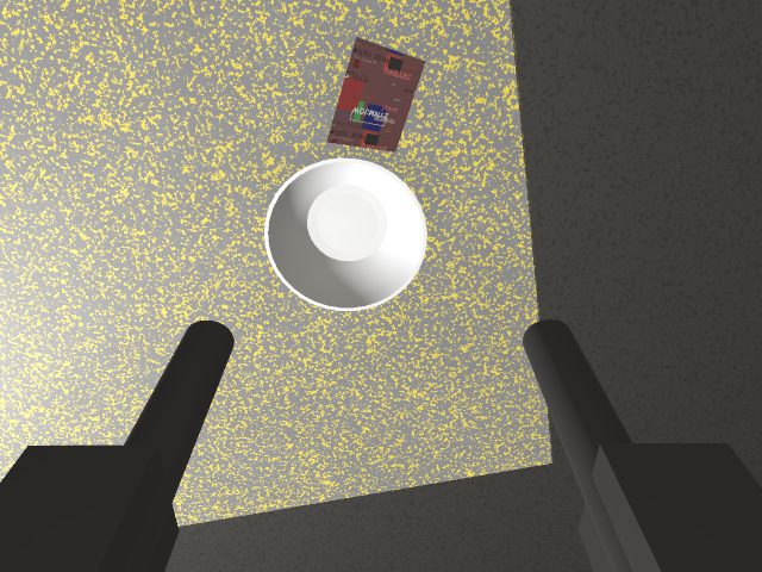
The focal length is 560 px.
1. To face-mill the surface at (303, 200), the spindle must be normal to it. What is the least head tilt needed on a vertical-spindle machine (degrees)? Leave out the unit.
43
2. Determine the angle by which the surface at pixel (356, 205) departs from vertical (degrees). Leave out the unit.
90
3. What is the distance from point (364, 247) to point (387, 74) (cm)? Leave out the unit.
14.1
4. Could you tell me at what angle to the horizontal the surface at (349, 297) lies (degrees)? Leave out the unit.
64
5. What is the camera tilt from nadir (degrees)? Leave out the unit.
25
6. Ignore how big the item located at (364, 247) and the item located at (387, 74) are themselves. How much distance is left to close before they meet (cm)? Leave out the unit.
1.0
